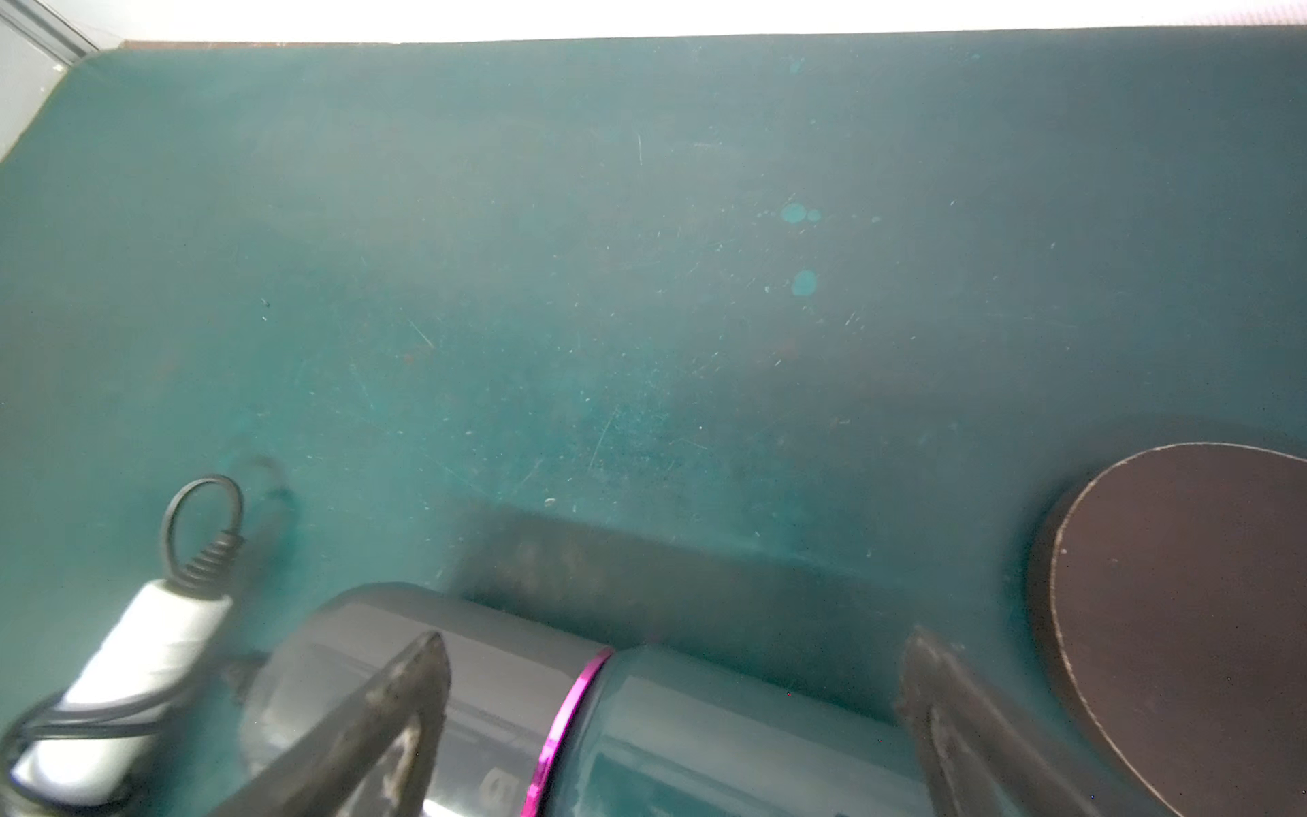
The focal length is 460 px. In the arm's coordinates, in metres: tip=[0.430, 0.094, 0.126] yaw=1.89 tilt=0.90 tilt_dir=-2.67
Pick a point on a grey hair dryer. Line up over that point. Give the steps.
Grey hair dryer: pixel (495, 679)
Spot straight below the gripper: (721, 640)
Offset right in the picture: about -0.068 m
Offset up in the picture: about -0.010 m
Picture right, in the arm's axes = (cos(yaw), sin(yaw)) = (cos(1.89), sin(1.89)) = (-0.314, 0.949)
Picture up, in the arm's axes = (-sin(yaw), cos(yaw)) = (-0.949, -0.314)
Move = offset right * picture right + offset up * picture up = -0.068 * (-0.314, 0.949) + (-0.010) * (-0.949, -0.314) = (0.031, -0.061) m
Goal = tip + move = (0.430, 0.094) + (0.031, -0.061) = (0.461, 0.033) m
Distance to move = sqrt(0.031^2 + (-0.061)^2) = 0.068 m
Lined up before moving (within 0.02 m)? 0.068 >= 0.02, so no
